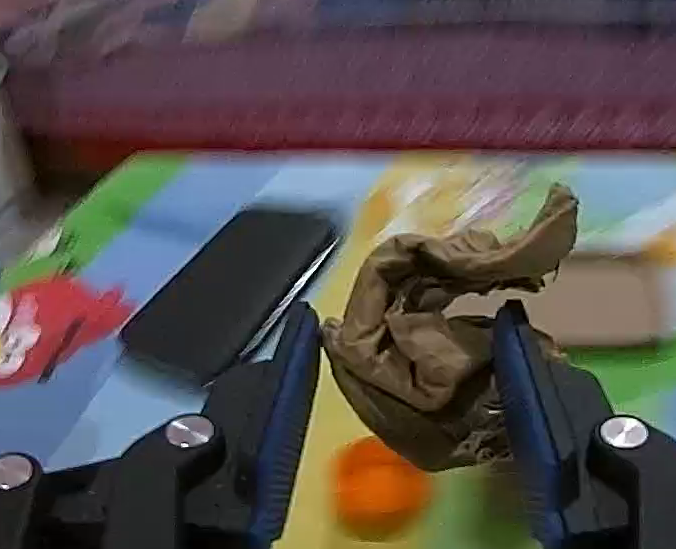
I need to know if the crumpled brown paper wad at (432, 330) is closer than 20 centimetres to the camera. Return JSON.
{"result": true}
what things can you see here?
crumpled brown wad, black flat phone-like object, orange round thing, tan flat object, colorful mat, gripper fingers
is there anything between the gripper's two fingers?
yes, there's something between them.
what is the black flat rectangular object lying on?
the colorful mat
